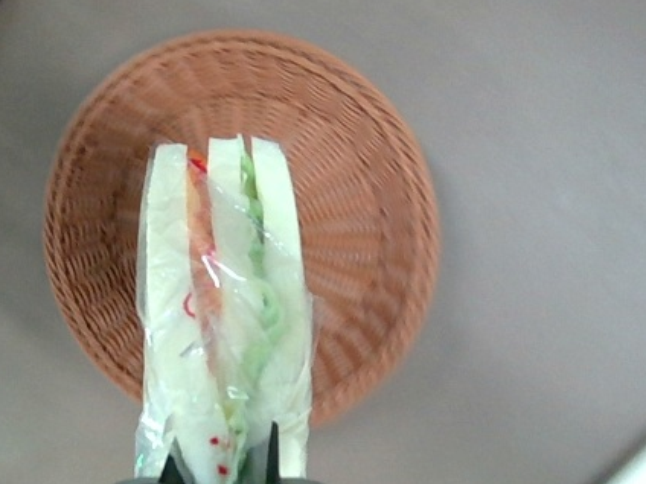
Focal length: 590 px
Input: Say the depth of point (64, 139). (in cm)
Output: about 42.4 centimeters
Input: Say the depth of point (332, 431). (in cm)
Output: about 49.2 centimeters
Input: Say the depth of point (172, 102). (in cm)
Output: about 44.7 centimeters
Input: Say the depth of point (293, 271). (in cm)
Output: about 17.0 centimeters
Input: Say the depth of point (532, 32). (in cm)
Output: about 43.3 centimeters
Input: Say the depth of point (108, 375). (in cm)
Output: about 44.3 centimeters
